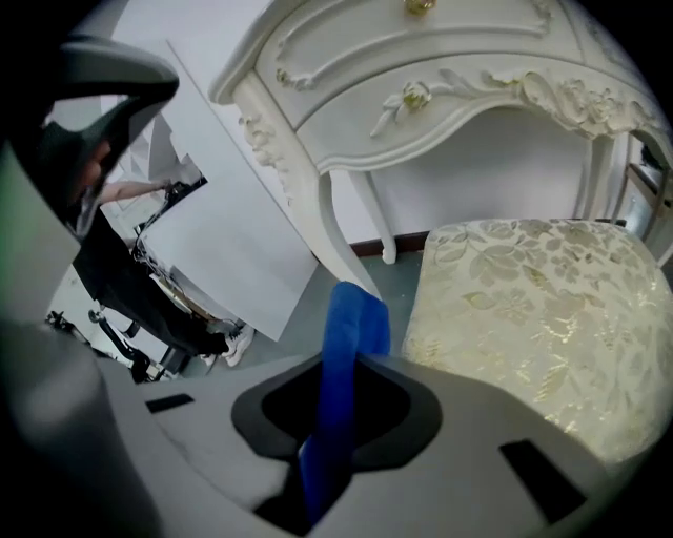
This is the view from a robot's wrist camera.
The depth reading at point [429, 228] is 0.65 meters.
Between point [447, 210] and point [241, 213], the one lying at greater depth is point [241, 213].
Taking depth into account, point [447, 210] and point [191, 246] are 1.04 meters apart.
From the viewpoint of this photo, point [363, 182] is 0.50 meters away.
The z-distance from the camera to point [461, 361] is 0.08 meters.
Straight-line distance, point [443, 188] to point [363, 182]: 0.31 meters.
